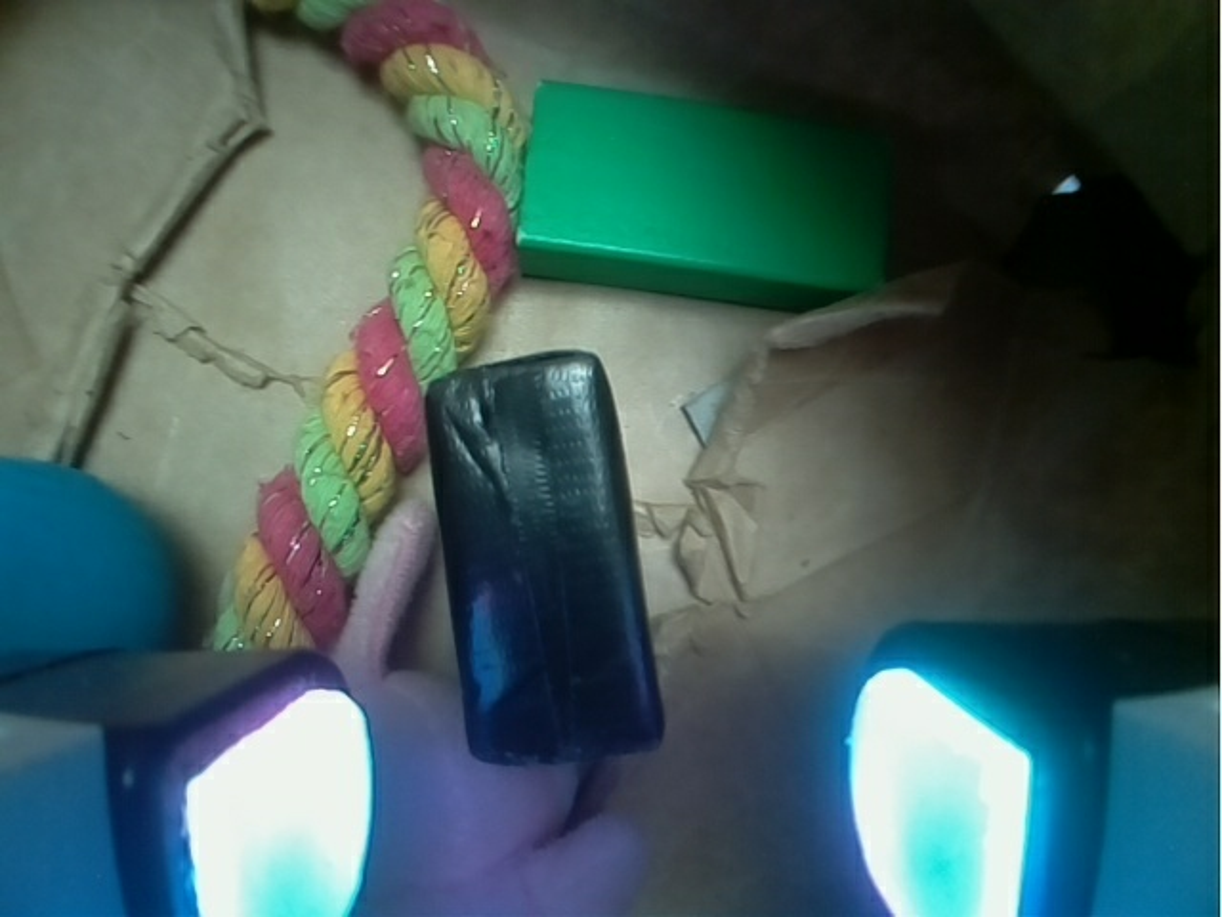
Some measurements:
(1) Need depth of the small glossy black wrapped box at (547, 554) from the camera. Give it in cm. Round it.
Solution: about 7 cm
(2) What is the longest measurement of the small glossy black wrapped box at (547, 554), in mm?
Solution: about 46 mm
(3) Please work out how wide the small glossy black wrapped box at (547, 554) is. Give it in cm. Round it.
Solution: about 2 cm
